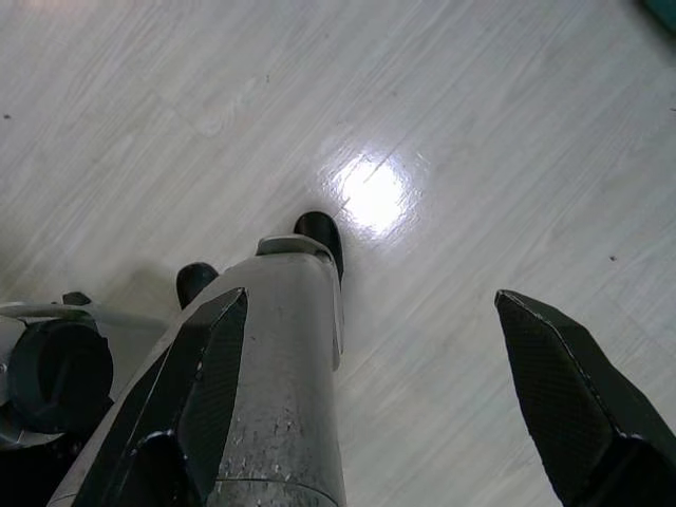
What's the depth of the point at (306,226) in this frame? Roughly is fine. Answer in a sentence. The camera depth at the point at (306,226) is 0.61 m.
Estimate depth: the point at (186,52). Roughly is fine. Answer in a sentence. In this image, the depth of the point at (186,52) is roughly 0.61 m.
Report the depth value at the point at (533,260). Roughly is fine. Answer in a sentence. From the viewpoint of this photo, the point at (533,260) is 0.63 m away.
